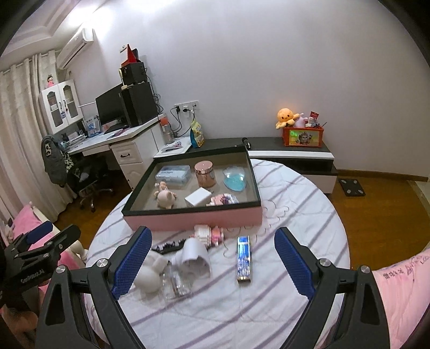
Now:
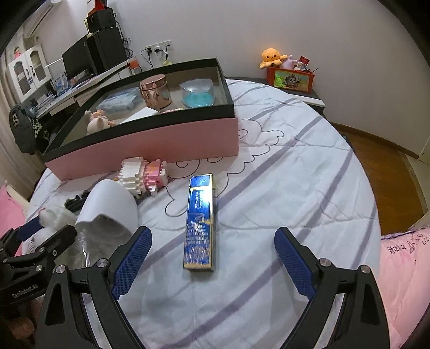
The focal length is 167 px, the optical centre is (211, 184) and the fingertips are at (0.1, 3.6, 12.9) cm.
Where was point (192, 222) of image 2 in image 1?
[240, 259]
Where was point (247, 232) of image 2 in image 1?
[266, 264]
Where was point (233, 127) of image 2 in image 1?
[259, 211]
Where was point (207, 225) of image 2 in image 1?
[247, 260]
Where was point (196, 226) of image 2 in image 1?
[243, 261]
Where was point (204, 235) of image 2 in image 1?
[246, 265]
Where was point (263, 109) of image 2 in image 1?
[277, 190]
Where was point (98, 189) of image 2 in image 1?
[190, 243]
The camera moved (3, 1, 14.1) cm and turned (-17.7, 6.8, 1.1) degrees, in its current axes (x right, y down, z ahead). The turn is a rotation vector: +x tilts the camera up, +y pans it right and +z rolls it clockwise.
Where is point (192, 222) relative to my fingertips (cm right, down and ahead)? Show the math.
Same point in image 1: (240, 259)
Lens distortion: too large to triangulate
Depth ≈ 11.8 cm
Right of the camera = (x − centre x) × depth / focal length = (192 − 211) × 11.8 / 167 = -1.3 cm
Down from the camera = (y − centre y) × depth / focal length = (222 − 184) × 11.8 / 167 = 2.7 cm
Offset = (right, down, depth) − fingertips = (-1.3, 2.7, 11.8) − (0.1, 3.6, 12.9) = (-1.4, -0.9, -1.1) cm
Is that point where the fingertips would close? maybe
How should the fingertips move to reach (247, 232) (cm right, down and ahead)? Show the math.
Same point in image 1: (266, 264)
Lens distortion: too large to triangulate
Depth ≈ 12.1 cm
Right of the camera ≈ 2.7 cm
Down from the camera ≈ 3.7 cm
Offset = (right, down, depth) − fingertips = (2.7, 3.7, 12.1) − (0.1, 3.6, 12.9) = (2.6, 0.1, -0.8) cm
Is that point where the fingertips would close? maybe
